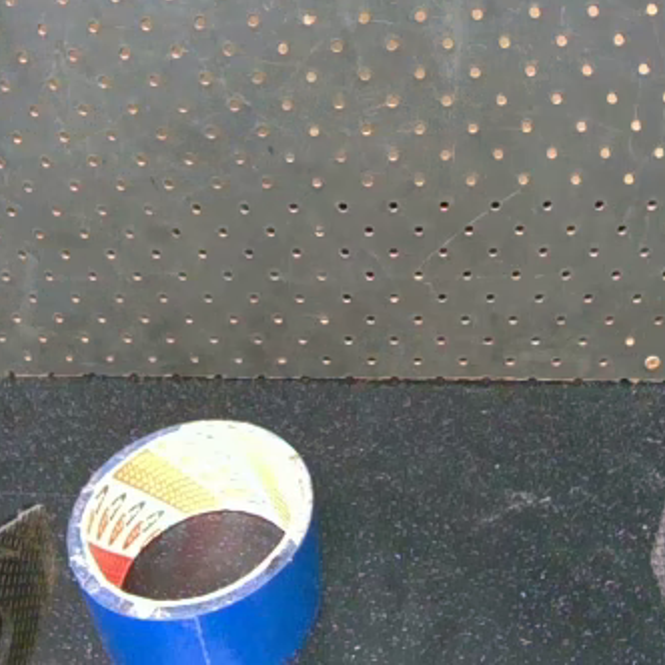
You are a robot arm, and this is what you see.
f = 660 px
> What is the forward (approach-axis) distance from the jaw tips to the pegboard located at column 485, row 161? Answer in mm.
245 mm
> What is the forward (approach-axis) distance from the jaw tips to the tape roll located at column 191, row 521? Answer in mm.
140 mm
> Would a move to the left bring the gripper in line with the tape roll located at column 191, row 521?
Yes
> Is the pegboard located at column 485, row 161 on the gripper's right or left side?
Right
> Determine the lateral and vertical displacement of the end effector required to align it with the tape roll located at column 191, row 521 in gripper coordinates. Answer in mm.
Left 77 mm, down 150 mm
